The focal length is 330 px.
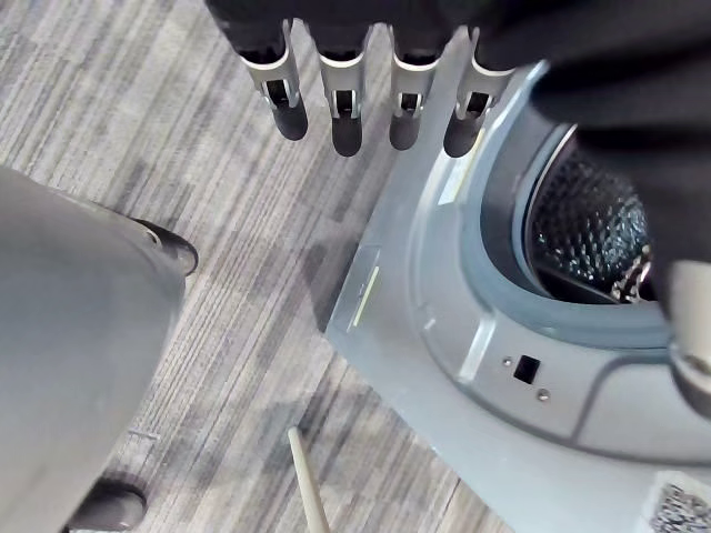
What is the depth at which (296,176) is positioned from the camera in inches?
22.39

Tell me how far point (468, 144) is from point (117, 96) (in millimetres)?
561

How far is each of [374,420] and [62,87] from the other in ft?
2.358

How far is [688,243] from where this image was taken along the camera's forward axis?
6.3cm

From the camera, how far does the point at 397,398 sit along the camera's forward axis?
0.320 m

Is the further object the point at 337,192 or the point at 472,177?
the point at 337,192

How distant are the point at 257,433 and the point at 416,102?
596mm

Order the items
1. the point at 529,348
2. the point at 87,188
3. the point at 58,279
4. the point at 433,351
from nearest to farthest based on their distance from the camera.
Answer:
the point at 58,279 < the point at 529,348 < the point at 433,351 < the point at 87,188

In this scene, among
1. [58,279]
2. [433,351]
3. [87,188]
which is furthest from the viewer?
[87,188]

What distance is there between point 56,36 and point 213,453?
0.655 metres

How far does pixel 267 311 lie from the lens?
0.566 m

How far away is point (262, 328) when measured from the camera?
56.7cm

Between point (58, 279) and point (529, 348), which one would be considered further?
point (529, 348)

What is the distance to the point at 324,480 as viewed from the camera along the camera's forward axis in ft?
2.050

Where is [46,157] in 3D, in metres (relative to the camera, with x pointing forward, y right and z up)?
(0.454, -0.432, 0.160)

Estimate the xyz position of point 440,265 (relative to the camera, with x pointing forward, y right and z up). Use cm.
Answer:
(34.8, 7.8, 1.0)

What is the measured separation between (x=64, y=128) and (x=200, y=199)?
189 mm

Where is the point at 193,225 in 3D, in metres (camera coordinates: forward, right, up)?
(0.520, -0.264, 0.076)

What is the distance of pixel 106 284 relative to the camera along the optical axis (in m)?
0.173

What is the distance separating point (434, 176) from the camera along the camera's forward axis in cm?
43.3

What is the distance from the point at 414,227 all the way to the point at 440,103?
9.35 inches

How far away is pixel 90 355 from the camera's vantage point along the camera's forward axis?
159 millimetres
